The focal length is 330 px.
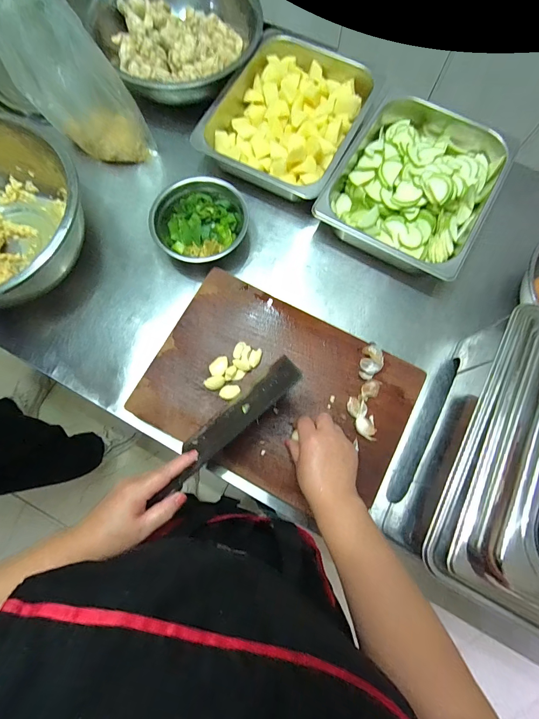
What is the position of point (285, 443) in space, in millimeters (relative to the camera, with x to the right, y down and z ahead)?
(24, 126, 500)

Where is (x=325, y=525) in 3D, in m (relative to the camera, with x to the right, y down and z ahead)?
(0.063, 0.185, 0.370)

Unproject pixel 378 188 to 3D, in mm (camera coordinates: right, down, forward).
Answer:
(191, -298, 582)

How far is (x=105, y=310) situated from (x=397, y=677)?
61.1 cm

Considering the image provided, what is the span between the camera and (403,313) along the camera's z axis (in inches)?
23.31

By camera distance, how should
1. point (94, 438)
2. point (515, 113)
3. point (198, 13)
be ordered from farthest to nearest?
point (515, 113) > point (94, 438) > point (198, 13)

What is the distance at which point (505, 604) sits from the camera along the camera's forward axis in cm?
33.0

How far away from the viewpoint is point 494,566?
31.6 cm

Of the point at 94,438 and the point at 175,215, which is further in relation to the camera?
the point at 94,438

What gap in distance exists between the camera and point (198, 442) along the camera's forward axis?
44.3cm

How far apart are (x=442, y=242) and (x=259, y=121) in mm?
429

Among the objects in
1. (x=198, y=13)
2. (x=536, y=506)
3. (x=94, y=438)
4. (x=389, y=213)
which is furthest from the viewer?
(x=94, y=438)

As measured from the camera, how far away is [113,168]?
2.168ft

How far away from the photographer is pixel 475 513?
0.36m

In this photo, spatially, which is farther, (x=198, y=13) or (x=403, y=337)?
(x=198, y=13)

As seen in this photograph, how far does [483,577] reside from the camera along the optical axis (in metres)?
0.34

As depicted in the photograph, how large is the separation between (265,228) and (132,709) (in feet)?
2.06

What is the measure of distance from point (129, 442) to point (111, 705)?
3.986 ft

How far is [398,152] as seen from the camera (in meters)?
0.60

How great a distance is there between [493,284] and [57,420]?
4.607 feet

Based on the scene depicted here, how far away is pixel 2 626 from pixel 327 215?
600mm

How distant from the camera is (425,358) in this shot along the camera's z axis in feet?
1.89

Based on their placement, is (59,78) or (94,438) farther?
(94,438)
